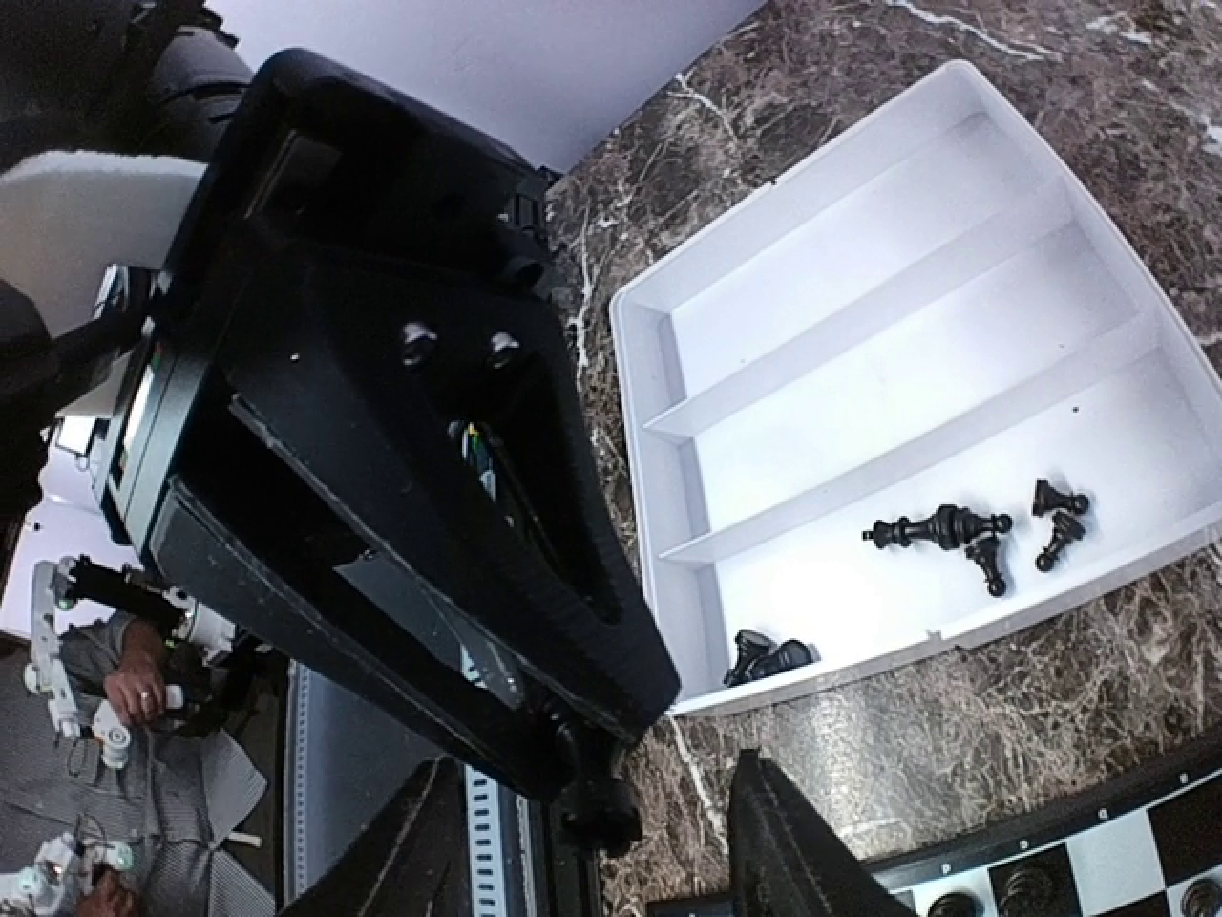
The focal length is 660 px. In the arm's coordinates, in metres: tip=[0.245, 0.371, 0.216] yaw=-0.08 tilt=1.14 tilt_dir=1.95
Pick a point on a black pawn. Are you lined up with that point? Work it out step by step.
Black pawn: pixel (1066, 530)
Where the gripper would land if lowered straight down: (595, 793)
Offset right in the picture ≈ 0.069 m
Offset up in the picture ≈ 0.074 m
Picture right, in the arm's axes = (cos(yaw), sin(yaw)) = (cos(-0.08), sin(-0.08)) = (0.997, -0.080)
Picture up, in the arm's axes = (-sin(yaw), cos(yaw)) = (0.080, 0.997)
Move = offset right × picture right + offset up × picture up = 0.069 × (0.997, -0.080) + 0.074 × (0.080, 0.997) = (0.075, 0.068) m
New position = tip + move = (0.245, 0.371) + (0.075, 0.068) = (0.320, 0.439) m
Distance to move = √(0.075² + 0.068²) = 0.101 m
Lined up (within 0.02 m)? 0.101 ≥ 0.02, so no
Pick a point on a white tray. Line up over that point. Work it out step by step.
White tray: pixel (919, 325)
Where the gripper would land if lowered straight down: (595, 793)
Offset right in the picture ≈ 0.033 m
Offset up in the picture ≈ 0.199 m
Picture right, in the arm's axes = (cos(yaw), sin(yaw)) = (cos(-0.08), sin(-0.08)) = (0.997, -0.080)
Picture up, in the arm's axes = (-sin(yaw), cos(yaw)) = (0.080, 0.997)
Move = offset right × picture right + offset up × picture up = 0.033 × (0.997, -0.080) + 0.199 × (0.080, 0.997) = (0.049, 0.196) m
New position = tip + move = (0.245, 0.371) + (0.049, 0.196) = (0.294, 0.567) m
Distance to move = √(0.049² + 0.196²) = 0.202 m
Lined up before the move (within 0.02 m)? 0.202 ≥ 0.02, so no
